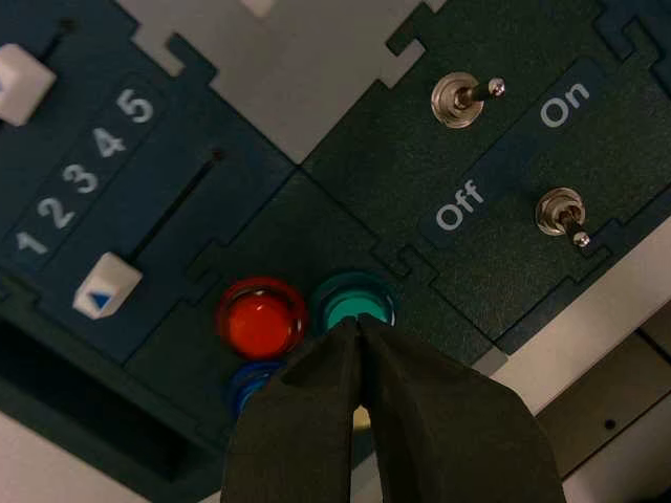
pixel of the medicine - Not in view.
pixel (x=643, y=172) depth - 15.7 cm.
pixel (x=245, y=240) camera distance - 15.5 cm.
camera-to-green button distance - 15.7 cm.
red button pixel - (x=261, y=319)
